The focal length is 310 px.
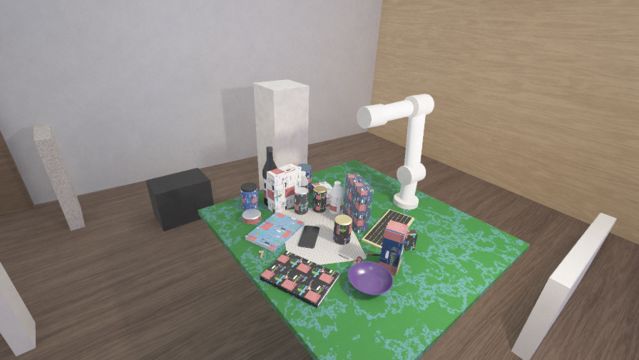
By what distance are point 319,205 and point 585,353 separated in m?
1.616

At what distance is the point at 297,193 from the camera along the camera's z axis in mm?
1443

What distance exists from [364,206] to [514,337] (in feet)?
3.968

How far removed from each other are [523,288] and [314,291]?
1672 mm

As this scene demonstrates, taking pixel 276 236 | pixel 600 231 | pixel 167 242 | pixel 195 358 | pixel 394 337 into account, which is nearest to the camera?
pixel 394 337

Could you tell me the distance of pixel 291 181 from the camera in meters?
1.489

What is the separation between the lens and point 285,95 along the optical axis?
2.347 metres

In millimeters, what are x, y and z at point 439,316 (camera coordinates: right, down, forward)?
(394, 446, 1015)

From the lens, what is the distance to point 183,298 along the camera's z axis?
1834 mm

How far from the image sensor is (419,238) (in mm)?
1376

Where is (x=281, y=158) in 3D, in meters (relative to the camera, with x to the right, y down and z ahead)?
(-0.315, -0.180, 2.554)

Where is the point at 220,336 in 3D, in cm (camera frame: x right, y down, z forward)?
(-52.5, 82.3, 163.2)

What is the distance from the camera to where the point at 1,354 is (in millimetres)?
1501

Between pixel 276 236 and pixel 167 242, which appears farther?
pixel 167 242

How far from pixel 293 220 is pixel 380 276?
0.478 m

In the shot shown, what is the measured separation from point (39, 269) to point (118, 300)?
2.181 ft

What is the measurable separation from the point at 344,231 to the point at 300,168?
399 mm

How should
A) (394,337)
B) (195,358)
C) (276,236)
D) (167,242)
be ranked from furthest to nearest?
1. (167,242)
2. (195,358)
3. (276,236)
4. (394,337)

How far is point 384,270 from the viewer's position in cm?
114.7

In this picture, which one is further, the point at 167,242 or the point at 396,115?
the point at 167,242

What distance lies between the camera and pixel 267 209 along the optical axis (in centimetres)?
152.9

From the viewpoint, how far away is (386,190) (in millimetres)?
1750
